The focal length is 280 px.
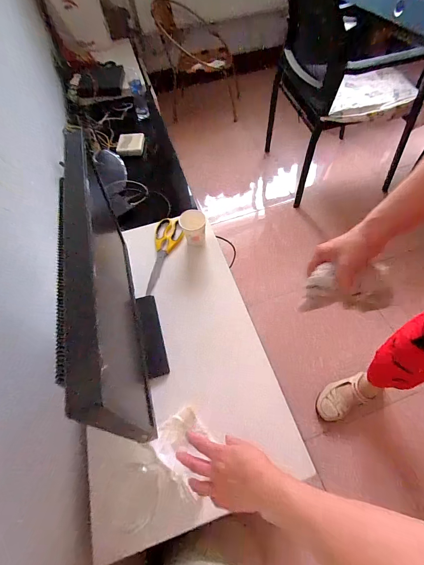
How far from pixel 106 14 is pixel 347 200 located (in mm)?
1978

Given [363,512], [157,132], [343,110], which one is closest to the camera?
[363,512]

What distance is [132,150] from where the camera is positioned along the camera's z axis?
4.062 feet

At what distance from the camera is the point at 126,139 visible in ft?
4.114

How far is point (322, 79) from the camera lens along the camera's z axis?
1089 millimetres

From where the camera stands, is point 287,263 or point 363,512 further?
point 287,263

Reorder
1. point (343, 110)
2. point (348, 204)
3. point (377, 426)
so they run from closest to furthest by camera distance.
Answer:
point (377, 426), point (343, 110), point (348, 204)

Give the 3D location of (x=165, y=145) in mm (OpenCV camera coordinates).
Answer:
(-249, -746, 1468)

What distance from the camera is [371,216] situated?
1.328 ft

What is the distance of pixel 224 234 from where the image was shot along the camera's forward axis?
1.499 metres

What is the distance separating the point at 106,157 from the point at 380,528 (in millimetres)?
1293

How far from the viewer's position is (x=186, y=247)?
0.772 metres

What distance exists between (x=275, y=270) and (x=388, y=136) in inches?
44.80

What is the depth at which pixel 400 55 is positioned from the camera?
0.933m

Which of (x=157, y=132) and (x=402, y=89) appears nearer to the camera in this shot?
(x=402, y=89)

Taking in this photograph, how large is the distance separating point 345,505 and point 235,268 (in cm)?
117.1

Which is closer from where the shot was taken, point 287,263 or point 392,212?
point 392,212

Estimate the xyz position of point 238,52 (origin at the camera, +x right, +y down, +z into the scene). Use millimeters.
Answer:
(174, -1538, 1758)

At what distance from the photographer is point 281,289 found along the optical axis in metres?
1.428

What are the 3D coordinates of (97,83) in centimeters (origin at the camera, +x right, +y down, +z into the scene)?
(-59.9, -105.1, 141.6)

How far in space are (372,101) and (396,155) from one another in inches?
11.95

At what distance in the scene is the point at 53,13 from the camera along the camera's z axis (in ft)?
4.907

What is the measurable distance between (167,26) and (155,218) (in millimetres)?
1378
